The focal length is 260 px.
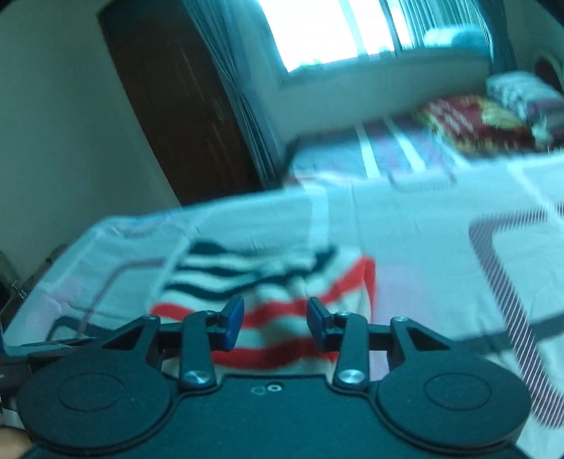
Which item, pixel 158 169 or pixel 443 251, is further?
pixel 158 169

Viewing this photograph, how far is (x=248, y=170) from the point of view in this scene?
198.1cm

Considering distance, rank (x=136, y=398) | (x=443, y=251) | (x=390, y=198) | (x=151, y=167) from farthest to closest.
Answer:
(x=151, y=167) > (x=390, y=198) > (x=443, y=251) > (x=136, y=398)

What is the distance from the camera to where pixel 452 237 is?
25.2cm

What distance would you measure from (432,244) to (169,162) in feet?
7.408

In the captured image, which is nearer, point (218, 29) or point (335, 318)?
point (335, 318)

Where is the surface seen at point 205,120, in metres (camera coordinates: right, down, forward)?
(-0.559, -0.905, 1.799)

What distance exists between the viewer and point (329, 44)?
1.460 metres

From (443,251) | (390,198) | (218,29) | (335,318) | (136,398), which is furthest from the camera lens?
(218,29)

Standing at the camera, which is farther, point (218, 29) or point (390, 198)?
point (218, 29)

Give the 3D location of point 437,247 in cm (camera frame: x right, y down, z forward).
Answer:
(17.6, 0.9, 25.0)

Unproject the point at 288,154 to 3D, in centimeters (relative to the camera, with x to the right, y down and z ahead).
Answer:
(6.3, -57.5, 170.0)

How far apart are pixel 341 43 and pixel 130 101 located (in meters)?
1.776

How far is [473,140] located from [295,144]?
1.112 metres

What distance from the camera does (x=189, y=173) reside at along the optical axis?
6.966 feet

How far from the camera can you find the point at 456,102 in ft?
3.427

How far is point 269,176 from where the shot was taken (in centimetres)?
180.5

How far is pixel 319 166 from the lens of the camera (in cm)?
119.3

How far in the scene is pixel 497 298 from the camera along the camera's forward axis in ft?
0.580

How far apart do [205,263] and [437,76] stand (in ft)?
6.112

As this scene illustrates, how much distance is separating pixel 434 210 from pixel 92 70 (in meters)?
2.392

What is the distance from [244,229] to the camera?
1.295 ft

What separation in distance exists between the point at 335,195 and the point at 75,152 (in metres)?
1.873
